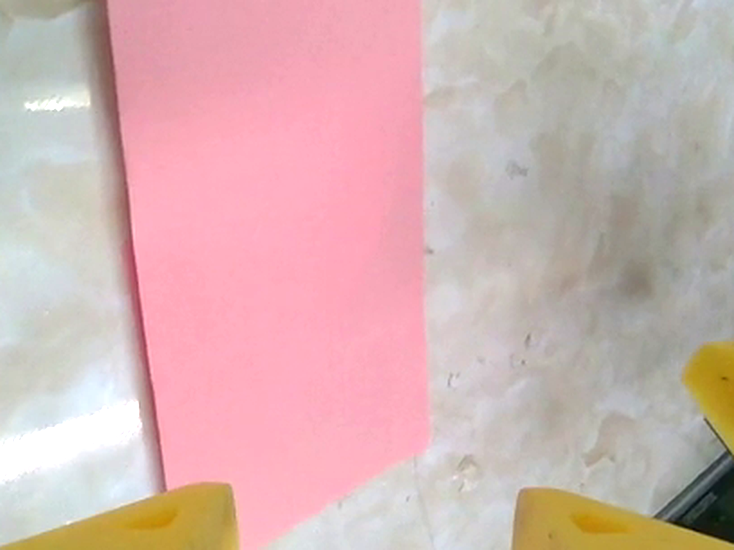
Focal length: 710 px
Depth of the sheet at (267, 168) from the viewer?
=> 7.1 in
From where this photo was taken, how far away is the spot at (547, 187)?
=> 10.5 in
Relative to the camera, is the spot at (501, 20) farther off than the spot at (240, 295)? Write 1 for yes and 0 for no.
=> 1
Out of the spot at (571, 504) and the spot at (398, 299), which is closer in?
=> The spot at (571, 504)
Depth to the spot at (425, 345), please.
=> 9.4 in
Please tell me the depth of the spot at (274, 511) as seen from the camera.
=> 8.2 in
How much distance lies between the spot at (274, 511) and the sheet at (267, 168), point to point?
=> 3.9 in
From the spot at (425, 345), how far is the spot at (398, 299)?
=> 0.9 in
